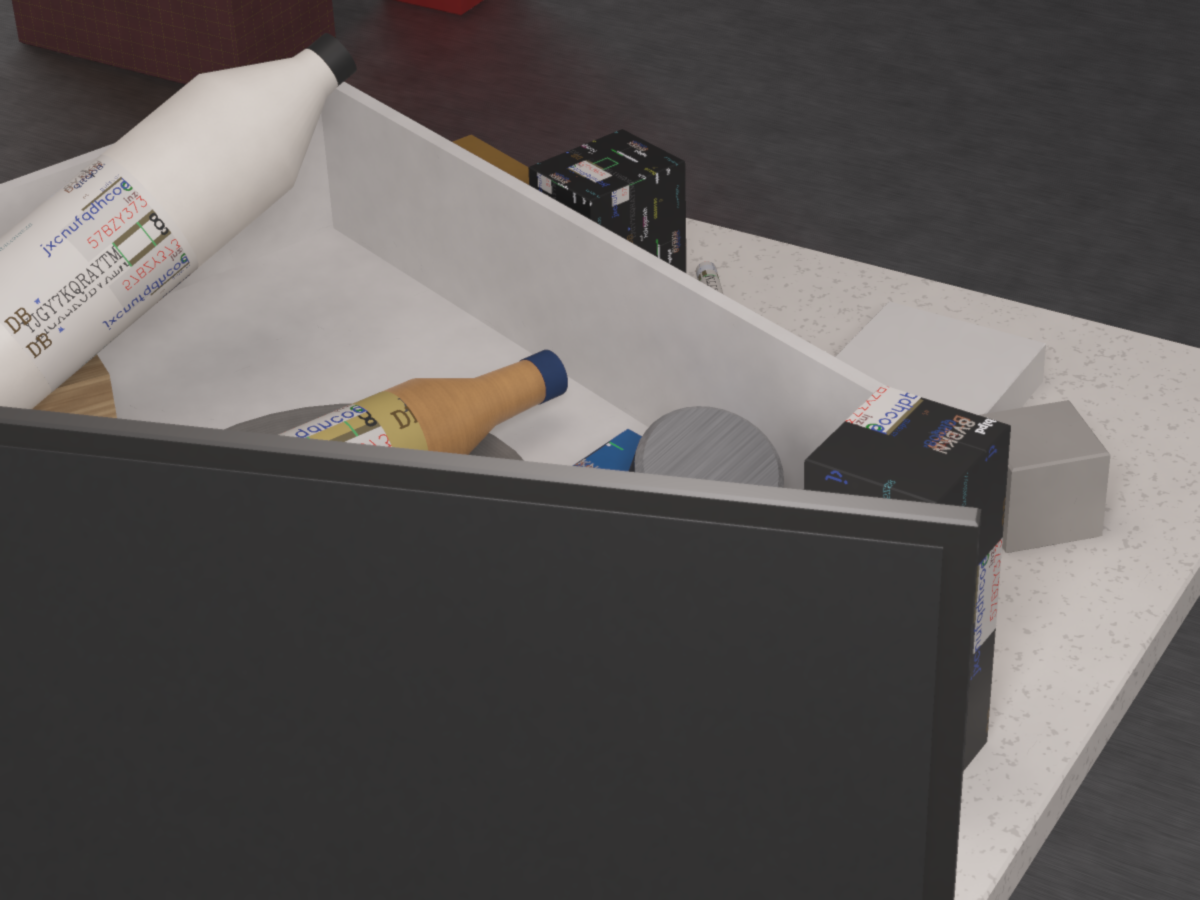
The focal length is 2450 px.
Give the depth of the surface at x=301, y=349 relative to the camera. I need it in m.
approx. 1.61 m

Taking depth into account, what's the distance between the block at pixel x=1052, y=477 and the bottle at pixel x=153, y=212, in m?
approx. 0.54 m

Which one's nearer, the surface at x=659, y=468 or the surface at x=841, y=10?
the surface at x=659, y=468

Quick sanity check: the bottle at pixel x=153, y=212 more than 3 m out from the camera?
no

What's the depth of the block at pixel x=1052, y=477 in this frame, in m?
approx. 1.38 m

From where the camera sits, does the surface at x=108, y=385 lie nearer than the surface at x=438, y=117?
yes

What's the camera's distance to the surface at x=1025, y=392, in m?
approx. 1.53 m

